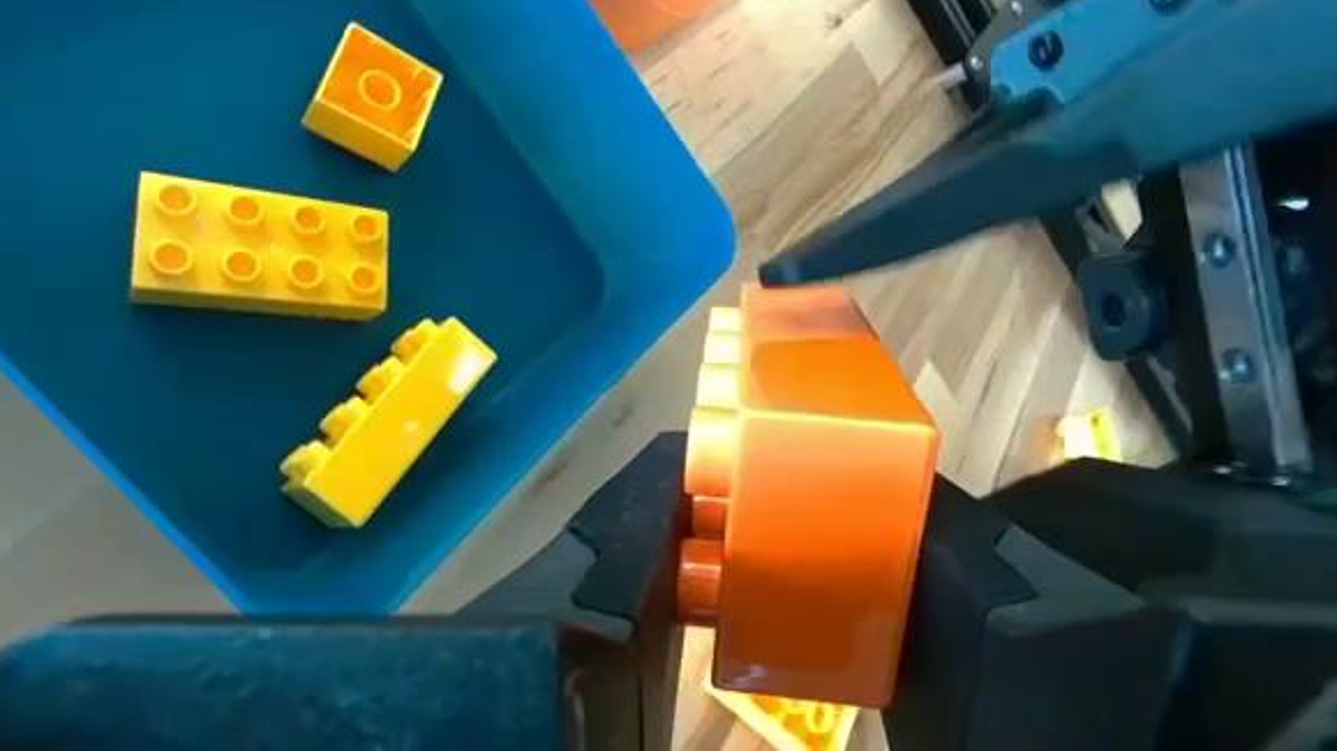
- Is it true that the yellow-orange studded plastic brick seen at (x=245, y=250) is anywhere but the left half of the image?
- no
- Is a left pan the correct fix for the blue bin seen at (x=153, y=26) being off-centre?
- yes
